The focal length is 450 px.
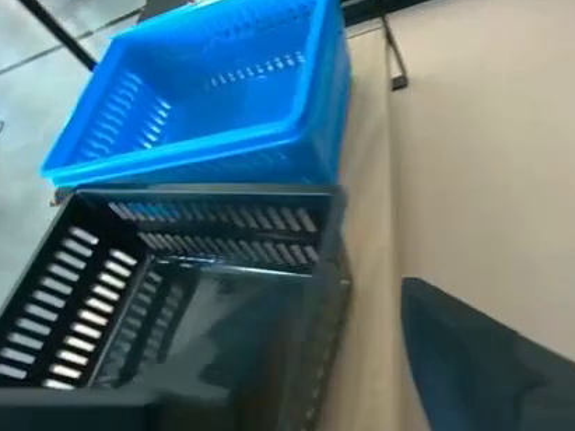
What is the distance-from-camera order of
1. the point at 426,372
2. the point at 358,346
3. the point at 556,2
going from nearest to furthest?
the point at 426,372 → the point at 358,346 → the point at 556,2

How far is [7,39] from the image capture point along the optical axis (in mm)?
3563

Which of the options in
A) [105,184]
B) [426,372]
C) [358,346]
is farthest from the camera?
[105,184]

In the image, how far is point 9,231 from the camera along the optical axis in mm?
2202

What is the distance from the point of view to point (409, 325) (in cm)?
9.7

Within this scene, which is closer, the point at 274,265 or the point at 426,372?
the point at 426,372

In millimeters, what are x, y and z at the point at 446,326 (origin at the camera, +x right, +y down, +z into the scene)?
(28, 19, 78)

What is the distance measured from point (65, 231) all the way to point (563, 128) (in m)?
0.259

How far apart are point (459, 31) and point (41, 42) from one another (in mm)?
3601

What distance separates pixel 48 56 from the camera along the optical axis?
311.9 centimetres

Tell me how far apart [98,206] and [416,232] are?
0.541 ft

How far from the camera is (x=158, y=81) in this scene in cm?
30.5

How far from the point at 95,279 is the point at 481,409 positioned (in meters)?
0.211

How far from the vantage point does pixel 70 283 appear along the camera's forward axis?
0.225 m

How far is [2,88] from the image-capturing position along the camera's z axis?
3205 millimetres

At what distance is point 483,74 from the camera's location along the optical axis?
0.274 metres

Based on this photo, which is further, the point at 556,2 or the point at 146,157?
the point at 556,2

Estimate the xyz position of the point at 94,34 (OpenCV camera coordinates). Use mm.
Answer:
(-1229, -1156, 2922)

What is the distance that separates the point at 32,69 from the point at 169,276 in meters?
3.463

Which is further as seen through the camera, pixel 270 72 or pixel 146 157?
pixel 270 72

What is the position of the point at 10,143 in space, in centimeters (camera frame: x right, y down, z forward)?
(-162.2, -42.2, 269.9)

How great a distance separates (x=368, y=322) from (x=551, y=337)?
0.080 meters

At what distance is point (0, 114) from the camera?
9.781ft
